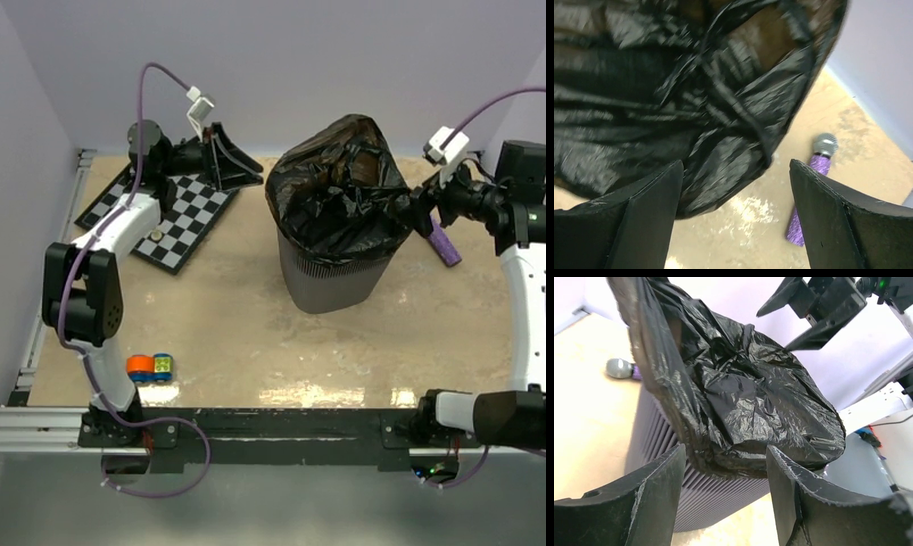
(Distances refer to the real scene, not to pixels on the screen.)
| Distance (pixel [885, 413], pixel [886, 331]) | 36.8cm |
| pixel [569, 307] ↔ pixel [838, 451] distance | 77.3cm |
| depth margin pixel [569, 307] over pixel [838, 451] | 37.9cm |
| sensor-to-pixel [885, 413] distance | 52.2cm |
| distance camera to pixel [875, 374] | 83.4cm |
